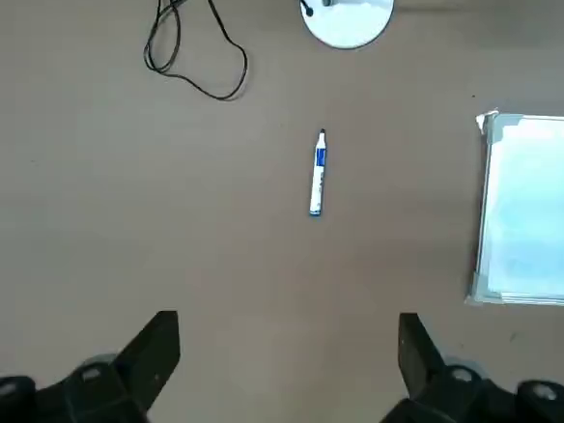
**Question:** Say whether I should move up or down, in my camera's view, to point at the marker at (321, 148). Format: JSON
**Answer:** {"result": "up"}

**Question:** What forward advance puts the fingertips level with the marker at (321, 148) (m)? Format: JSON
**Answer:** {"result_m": 0.443}

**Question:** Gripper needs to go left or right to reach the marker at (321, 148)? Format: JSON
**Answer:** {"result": "right"}

